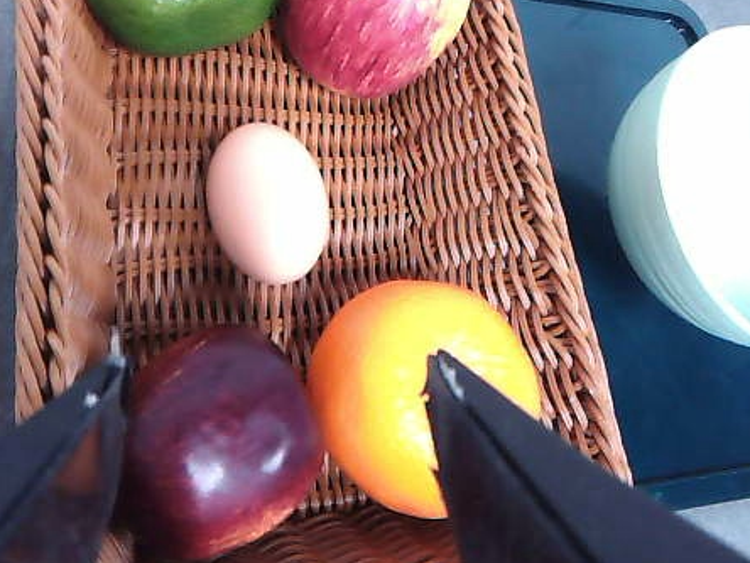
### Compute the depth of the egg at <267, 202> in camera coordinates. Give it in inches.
about 10.6 in

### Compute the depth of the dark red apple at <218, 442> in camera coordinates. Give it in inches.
about 8.3 in

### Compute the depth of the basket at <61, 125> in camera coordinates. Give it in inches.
about 9.2 in

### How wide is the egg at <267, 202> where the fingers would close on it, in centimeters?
about 4.4 cm

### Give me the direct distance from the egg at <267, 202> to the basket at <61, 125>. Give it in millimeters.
about 75 mm

